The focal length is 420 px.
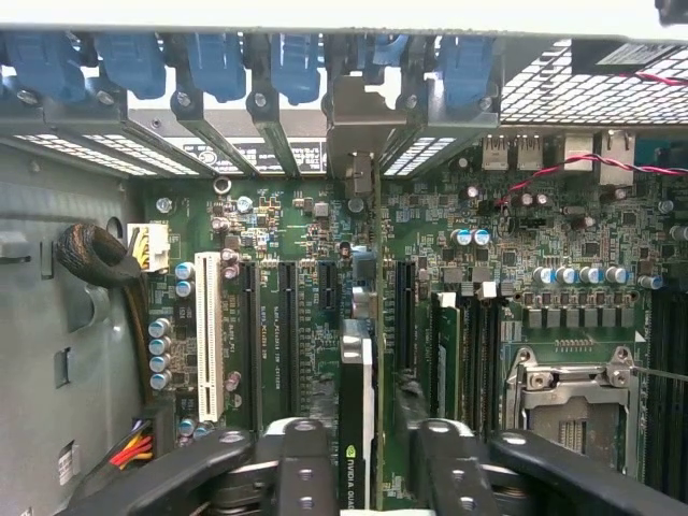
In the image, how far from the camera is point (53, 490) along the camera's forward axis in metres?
0.157

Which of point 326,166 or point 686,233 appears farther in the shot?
point 686,233

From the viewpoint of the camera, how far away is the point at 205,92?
0.345ft

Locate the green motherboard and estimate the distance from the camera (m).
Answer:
(280, 278), 0.222 m

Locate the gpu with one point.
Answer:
(357, 407)

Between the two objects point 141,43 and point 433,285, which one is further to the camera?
point 433,285

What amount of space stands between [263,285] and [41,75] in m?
0.139

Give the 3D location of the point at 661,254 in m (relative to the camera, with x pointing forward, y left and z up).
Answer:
(0.231, -0.176, 0.005)

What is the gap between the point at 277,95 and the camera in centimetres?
11.2

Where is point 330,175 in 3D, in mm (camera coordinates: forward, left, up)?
(219, 6, 45)

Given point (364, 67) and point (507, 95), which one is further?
point (507, 95)

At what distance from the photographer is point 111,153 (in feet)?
0.504

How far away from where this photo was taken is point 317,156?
0.720 ft

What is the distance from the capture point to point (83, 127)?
0.380ft

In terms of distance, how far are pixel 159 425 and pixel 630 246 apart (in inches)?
10.42

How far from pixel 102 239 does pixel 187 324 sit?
6.5cm

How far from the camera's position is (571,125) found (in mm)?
191

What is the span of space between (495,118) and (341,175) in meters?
0.107

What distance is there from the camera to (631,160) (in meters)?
0.199
